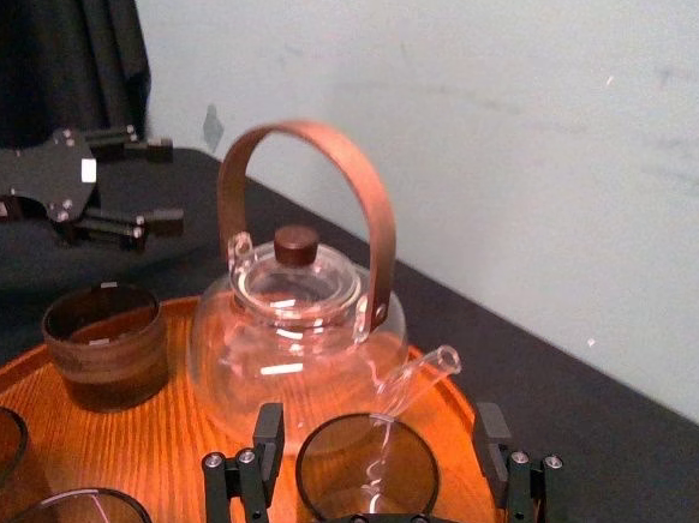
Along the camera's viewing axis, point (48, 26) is 84.1 centimeters out.
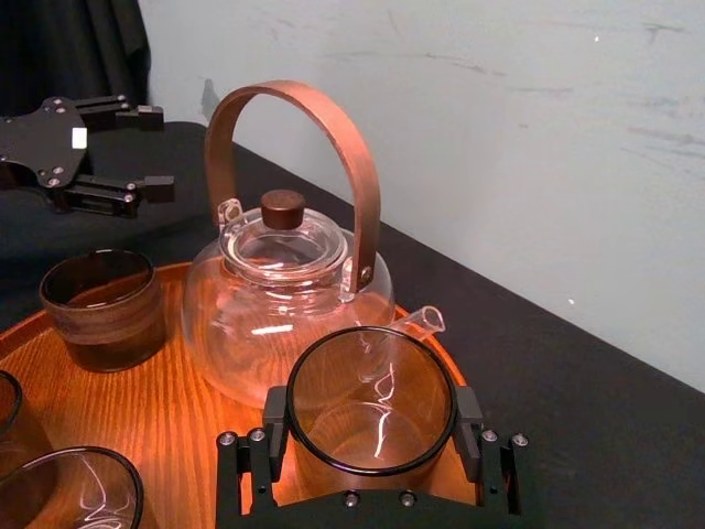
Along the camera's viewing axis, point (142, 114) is 33.4 centimeters out.
